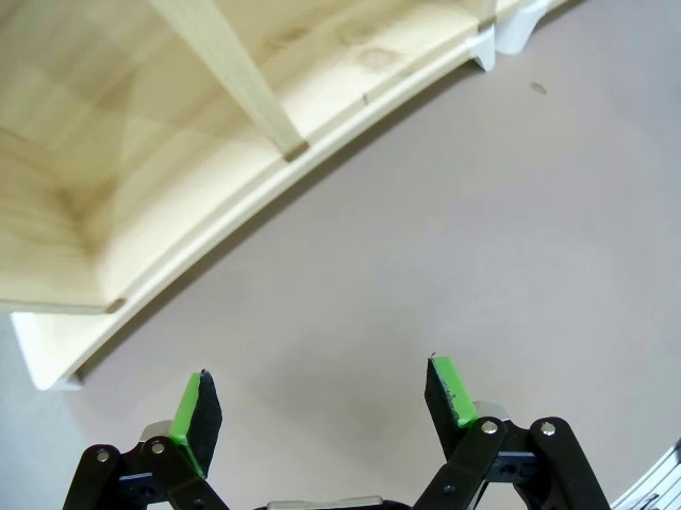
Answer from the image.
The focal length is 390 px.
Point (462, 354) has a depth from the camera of 28 cm.
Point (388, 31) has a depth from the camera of 25 cm.
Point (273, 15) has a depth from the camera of 26 cm.
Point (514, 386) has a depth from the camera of 27 cm.
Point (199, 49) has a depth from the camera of 14 cm.
